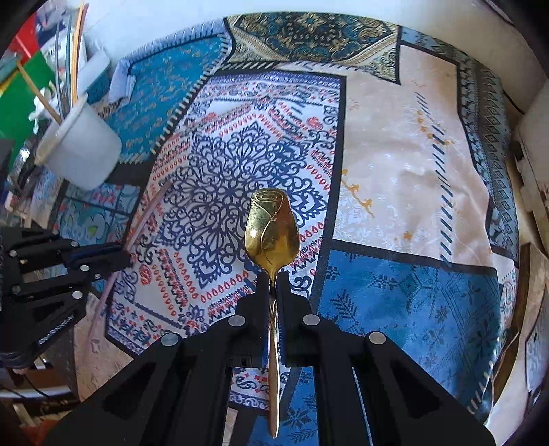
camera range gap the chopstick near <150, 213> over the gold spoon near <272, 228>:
2.0in
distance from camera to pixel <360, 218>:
5.6in
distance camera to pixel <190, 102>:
8.2in
